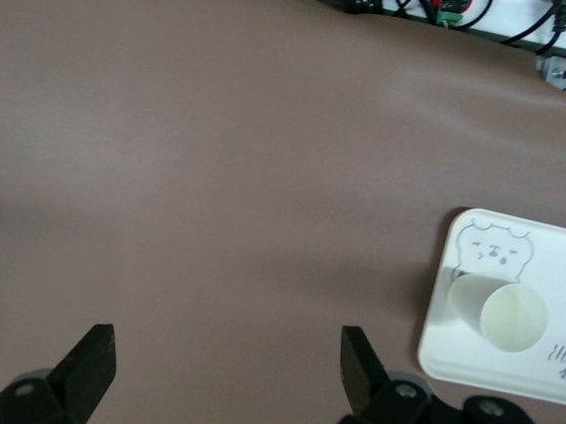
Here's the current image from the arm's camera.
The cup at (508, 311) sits 38cm from the gripper's fingertips.
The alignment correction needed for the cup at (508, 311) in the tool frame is 28cm to the right and 8cm down.
